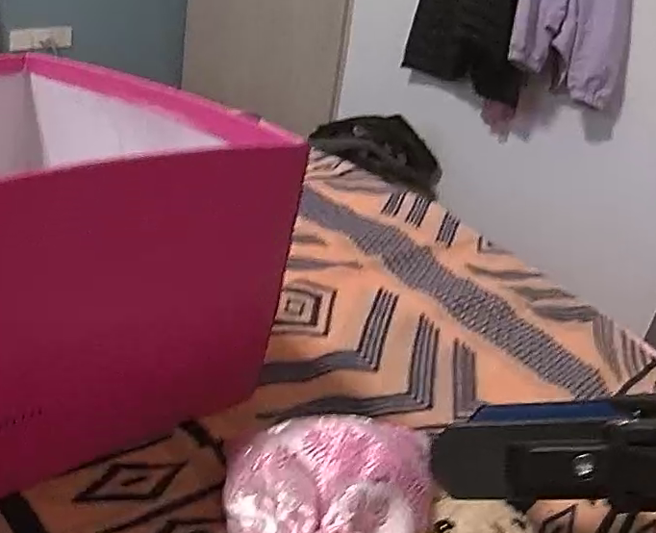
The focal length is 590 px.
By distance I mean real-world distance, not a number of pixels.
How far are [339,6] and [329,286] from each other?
173.5cm

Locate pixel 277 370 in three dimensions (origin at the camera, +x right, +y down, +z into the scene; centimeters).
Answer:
(-2.2, 4.6, 25.6)

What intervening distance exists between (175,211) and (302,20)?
6.479 ft

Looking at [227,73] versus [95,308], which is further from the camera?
[227,73]

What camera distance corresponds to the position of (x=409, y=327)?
1.045 feet

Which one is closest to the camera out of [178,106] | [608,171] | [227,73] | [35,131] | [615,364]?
[178,106]

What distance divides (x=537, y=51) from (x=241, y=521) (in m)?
1.399

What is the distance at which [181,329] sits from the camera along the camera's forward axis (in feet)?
0.617

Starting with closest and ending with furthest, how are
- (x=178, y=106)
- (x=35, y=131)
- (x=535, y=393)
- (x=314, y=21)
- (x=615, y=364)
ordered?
(x=178, y=106), (x=535, y=393), (x=35, y=131), (x=615, y=364), (x=314, y=21)

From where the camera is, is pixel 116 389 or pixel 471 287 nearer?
pixel 116 389

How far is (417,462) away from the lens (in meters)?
0.164

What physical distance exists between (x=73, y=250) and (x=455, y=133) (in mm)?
1617

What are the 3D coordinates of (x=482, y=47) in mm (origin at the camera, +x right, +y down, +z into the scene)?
(388, -544, 1342)

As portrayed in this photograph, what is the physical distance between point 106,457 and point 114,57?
2373 millimetres

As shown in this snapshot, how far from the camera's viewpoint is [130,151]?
0.267 meters

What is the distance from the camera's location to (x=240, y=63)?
86.87 inches

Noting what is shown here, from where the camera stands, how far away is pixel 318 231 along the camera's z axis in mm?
409

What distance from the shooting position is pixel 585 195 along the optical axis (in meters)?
1.413

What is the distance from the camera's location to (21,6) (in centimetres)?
188.4

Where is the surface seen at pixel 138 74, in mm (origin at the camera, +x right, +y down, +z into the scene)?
(-719, -845, 2337)

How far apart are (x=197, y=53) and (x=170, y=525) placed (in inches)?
96.26

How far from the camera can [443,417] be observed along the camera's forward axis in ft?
0.841

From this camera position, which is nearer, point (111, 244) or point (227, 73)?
point (111, 244)
